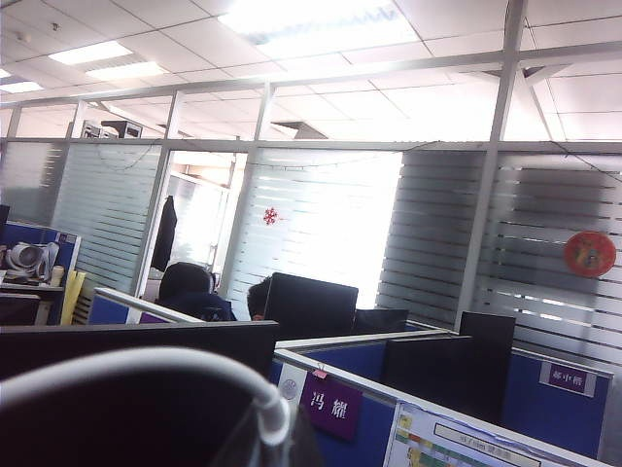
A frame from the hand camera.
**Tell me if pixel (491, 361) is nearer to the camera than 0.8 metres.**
nope

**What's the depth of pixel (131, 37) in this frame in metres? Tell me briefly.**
Maybe 3.09 metres.

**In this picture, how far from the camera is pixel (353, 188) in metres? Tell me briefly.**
2.23 metres, roughly.

